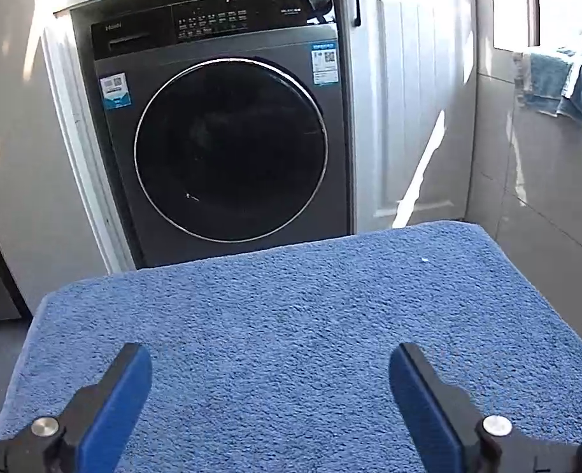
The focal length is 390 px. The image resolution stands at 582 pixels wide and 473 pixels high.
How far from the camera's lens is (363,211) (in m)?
1.141

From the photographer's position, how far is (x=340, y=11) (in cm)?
83.6

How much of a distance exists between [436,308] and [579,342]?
16.2 cm

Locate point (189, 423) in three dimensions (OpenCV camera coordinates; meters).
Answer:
(-0.081, 0.152, 0.284)

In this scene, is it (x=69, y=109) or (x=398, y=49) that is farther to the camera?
(x=398, y=49)

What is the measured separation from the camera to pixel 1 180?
0.780 meters

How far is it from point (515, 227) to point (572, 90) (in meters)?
0.447

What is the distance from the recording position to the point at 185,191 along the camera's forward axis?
3.133ft

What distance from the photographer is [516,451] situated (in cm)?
6.2

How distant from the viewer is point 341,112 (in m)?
0.947

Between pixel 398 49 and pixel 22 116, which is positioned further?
pixel 398 49

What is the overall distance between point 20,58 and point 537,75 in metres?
1.181

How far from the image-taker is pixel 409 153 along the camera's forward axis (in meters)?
1.068

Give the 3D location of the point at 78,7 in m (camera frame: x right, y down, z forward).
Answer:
(-0.502, -0.554, 0.719)

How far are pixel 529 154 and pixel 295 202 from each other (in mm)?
630

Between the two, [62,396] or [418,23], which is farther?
[418,23]

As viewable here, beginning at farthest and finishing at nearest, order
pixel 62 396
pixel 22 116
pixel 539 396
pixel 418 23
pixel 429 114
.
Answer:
pixel 429 114
pixel 418 23
pixel 22 116
pixel 62 396
pixel 539 396

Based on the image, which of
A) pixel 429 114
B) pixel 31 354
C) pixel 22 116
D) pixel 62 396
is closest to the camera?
pixel 62 396

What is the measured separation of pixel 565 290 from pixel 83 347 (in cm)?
98.6

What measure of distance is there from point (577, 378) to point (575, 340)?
0.049 meters

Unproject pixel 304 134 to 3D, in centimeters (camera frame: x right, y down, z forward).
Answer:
(3.5, -24.8, 93.4)

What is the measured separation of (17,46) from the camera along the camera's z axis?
0.639 meters

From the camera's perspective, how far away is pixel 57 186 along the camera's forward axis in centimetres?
82.4
